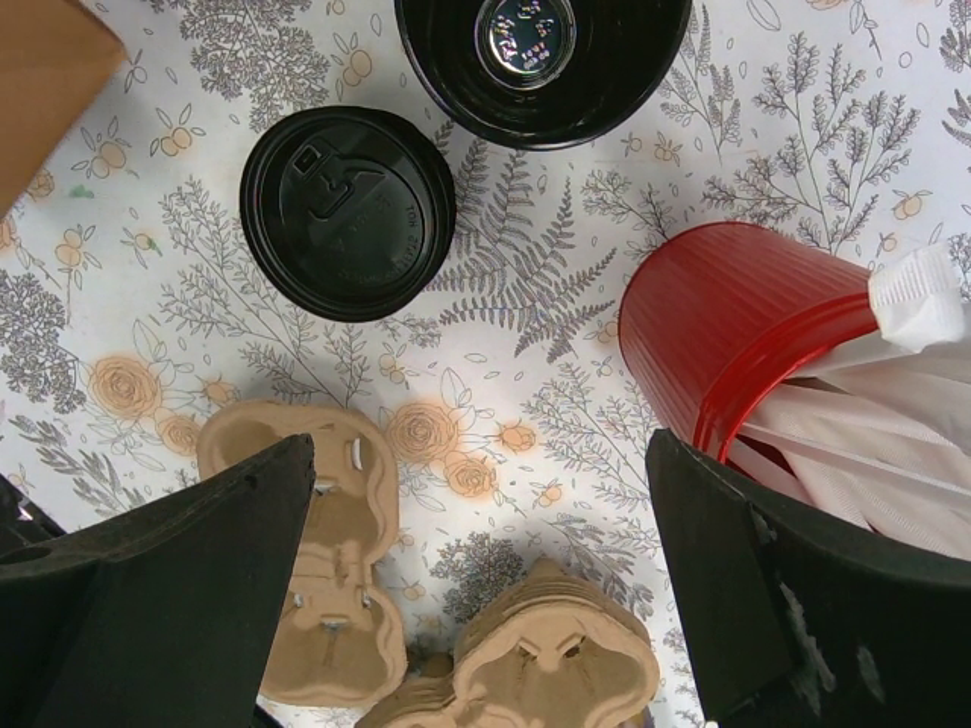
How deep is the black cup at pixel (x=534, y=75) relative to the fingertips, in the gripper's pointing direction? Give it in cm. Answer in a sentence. In the pointing direction, the distance still to close between the jaws and the black cup at pixel (x=534, y=75) is 19.2 cm.
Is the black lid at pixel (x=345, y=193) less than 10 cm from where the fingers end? no
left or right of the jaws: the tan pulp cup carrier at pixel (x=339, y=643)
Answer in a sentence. Horizontally, the tan pulp cup carrier at pixel (x=339, y=643) is offset from the gripper to the left.
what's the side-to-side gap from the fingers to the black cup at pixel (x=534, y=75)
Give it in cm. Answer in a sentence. In the left-right direction, the black cup at pixel (x=534, y=75) is displaced from the claw by 2.2 cm to the right.
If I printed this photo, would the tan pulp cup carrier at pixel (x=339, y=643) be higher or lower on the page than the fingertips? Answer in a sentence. The tan pulp cup carrier at pixel (x=339, y=643) is lower in the photo.
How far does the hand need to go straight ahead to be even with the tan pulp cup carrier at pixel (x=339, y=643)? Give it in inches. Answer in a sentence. Along the tool axis, the tan pulp cup carrier at pixel (x=339, y=643) sits beyond the tool tip by 1.3 in.
